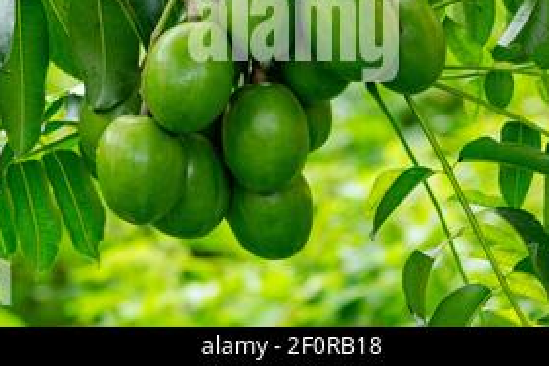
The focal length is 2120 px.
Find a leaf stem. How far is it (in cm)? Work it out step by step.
Position in the image: (467, 212)
Opposite edges: (407, 94), (526, 325)
Apparent size = √((526 − 407)² + (325 − 94)²) = 260 px
Physical size ≈ 15.6 cm
Distance from the camera = focal length × physical size ÷ apparent size = 2120 × 15.6 ÷ 260 = 127.2 cm
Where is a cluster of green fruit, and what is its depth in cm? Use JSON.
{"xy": [245, 116], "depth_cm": 111.5}
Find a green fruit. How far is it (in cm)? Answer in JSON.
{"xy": [344, 18], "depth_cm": 109.9}
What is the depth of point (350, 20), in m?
1.10
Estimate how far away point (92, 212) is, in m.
1.35
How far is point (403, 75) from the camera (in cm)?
113.4
